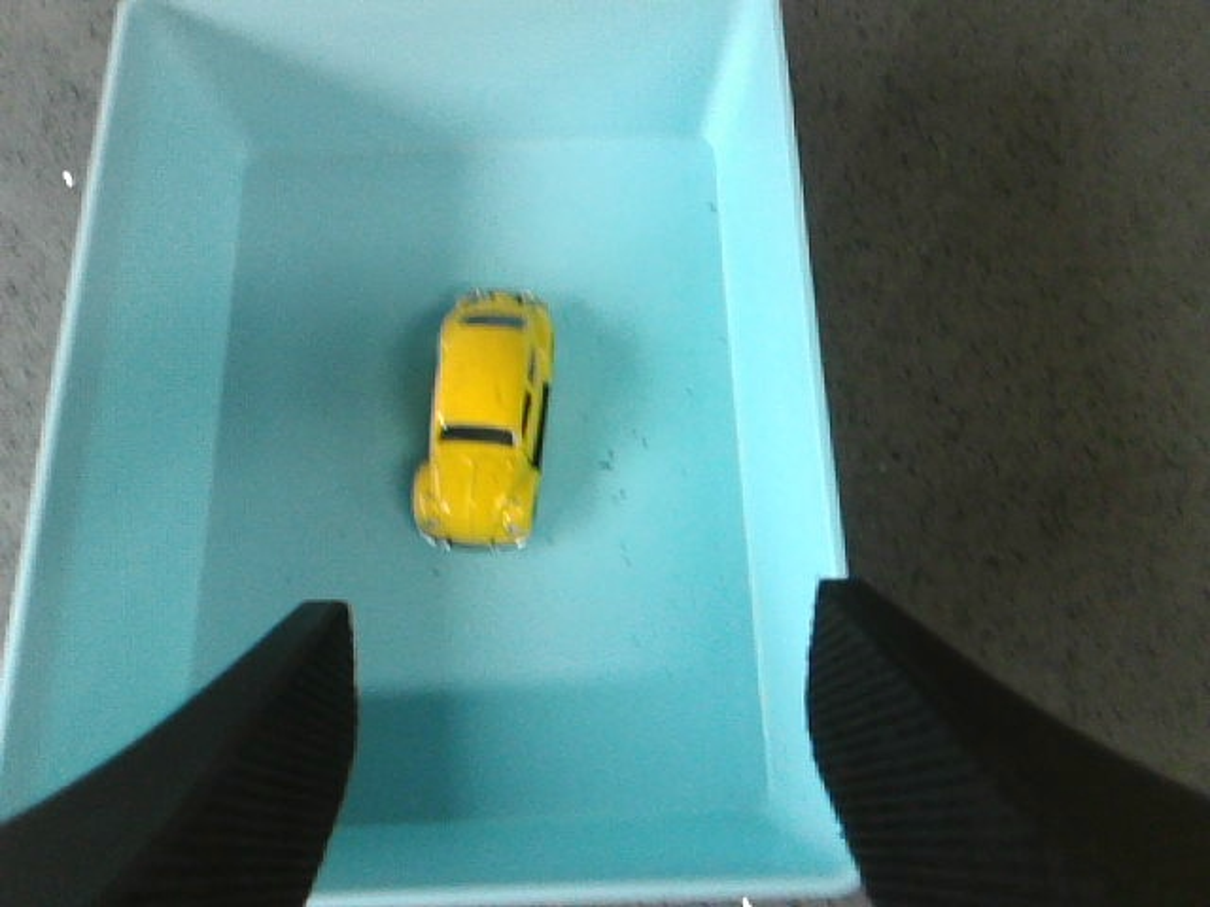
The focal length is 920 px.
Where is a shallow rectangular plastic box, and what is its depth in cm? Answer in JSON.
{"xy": [774, 361], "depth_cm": 33.8}
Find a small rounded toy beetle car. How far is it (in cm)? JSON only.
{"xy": [486, 422], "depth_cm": 34.3}
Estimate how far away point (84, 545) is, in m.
0.289
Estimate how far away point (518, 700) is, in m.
0.351
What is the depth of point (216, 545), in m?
0.372
